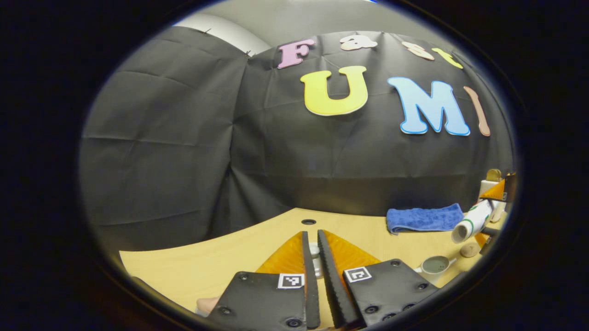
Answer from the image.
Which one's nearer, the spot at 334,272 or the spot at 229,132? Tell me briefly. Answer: Closer: the spot at 334,272
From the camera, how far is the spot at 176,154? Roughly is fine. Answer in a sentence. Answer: It's roughly 21 inches from the lens.
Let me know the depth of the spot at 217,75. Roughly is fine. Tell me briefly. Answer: 27 inches, roughly.
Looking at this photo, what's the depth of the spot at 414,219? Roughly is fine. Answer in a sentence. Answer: I'd say 15 inches.
